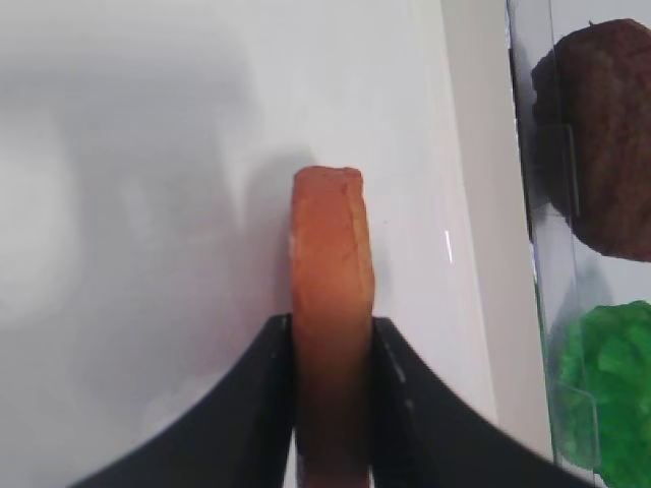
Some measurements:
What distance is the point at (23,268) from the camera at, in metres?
Somewhere near 0.142 metres.
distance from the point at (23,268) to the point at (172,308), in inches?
Estimated: 1.7 inches.
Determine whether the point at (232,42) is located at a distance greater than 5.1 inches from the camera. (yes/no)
Yes
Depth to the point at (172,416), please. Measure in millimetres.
166 millimetres or so.
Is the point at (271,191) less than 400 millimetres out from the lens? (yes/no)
Yes
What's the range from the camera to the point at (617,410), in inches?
Looks like 9.8 inches.
